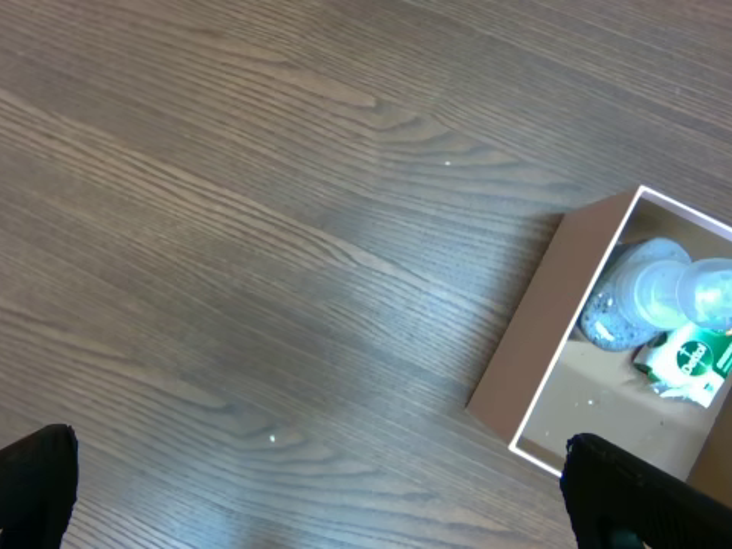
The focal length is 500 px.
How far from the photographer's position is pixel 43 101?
0.405m

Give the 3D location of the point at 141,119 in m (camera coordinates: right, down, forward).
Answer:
(-0.193, -0.133, 0.409)

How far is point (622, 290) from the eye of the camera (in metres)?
0.308

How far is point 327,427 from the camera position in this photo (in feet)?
1.331

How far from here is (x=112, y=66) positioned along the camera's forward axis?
410mm

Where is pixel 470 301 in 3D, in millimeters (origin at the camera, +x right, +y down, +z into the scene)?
(85, 22, 419)

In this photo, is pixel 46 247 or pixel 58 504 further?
pixel 46 247

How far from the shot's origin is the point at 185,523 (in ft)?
1.295

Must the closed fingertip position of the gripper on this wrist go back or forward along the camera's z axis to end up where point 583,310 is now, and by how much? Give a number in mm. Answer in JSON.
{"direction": "forward", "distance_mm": 234}

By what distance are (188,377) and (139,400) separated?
0.045 meters

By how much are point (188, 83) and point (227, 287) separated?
0.179 m

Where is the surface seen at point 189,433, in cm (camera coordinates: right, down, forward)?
(-14.6, 13.2, 39.8)

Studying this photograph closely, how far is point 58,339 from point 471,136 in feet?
1.274

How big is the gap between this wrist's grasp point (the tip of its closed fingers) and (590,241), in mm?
302

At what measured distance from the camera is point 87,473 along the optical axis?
1.285ft

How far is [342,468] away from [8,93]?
0.430 meters

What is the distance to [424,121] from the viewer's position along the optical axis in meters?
0.424

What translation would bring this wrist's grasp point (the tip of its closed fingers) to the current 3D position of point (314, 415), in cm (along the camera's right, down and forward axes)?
(-3.4, 8.2, 31.1)

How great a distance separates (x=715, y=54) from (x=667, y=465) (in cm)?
34.8

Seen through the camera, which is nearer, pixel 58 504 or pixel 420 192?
pixel 58 504

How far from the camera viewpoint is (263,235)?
0.411 meters

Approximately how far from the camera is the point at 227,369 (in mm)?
403

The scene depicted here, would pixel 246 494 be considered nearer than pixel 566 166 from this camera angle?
Yes

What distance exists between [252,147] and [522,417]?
29.3 centimetres

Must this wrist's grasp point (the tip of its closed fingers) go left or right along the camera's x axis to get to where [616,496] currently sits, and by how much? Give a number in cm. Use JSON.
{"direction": "right", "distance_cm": 4.9}
